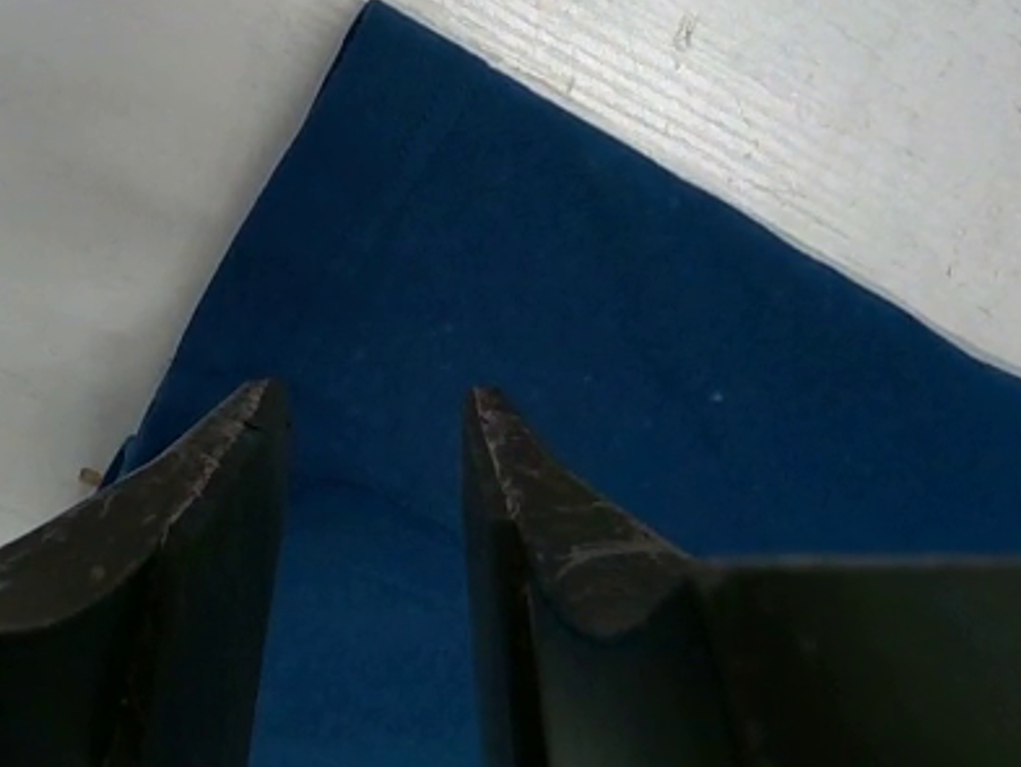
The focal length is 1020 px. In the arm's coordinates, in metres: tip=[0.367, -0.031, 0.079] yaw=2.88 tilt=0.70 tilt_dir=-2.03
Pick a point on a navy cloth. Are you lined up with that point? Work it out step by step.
Navy cloth: pixel (445, 237)
Where the gripper would land, going straight down: (334, 314)
Offset right in the picture ≈ 0.023 m
Offset up in the picture ≈ 0.015 m
Picture right, in the arm's axes = (cos(yaw), sin(yaw)) = (cos(2.88), sin(2.88)) = (-0.966, 0.259)
Picture up, in the arm's axes = (-sin(yaw), cos(yaw)) = (-0.259, -0.966)
Move = offset right * picture right + offset up * picture up = 0.023 * (-0.966, 0.259) + 0.015 * (-0.259, -0.966) = (-0.026, -0.009) m
Goal = tip + move = (0.367, -0.031) + (-0.026, -0.009) = (0.341, -0.040) m
Length of the move = sqrt((-0.026)^2 + (-0.009)^2) = 0.028 m
Lined up (within 0.02 m)? 0.028 >= 0.02, so no
